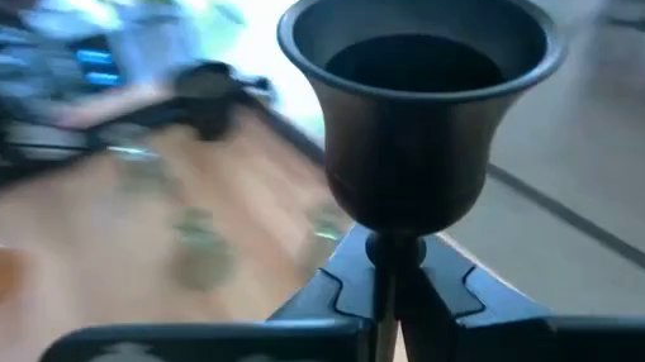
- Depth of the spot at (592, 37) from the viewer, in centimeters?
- The camera is separated from the spot at (592, 37) by 268.2cm.
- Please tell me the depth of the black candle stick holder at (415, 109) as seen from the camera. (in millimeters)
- The black candle stick holder at (415, 109) lies at roughly 55mm from the camera.
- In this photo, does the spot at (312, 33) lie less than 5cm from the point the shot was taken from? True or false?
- false
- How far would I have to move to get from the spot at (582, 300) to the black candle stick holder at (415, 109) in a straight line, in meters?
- Going straight from the spot at (582, 300) to the black candle stick holder at (415, 109) covers 1.726m.
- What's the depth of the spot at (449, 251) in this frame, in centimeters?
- The z-distance from the camera to the spot at (449, 251) is 8.2cm.
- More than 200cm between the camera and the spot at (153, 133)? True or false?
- false
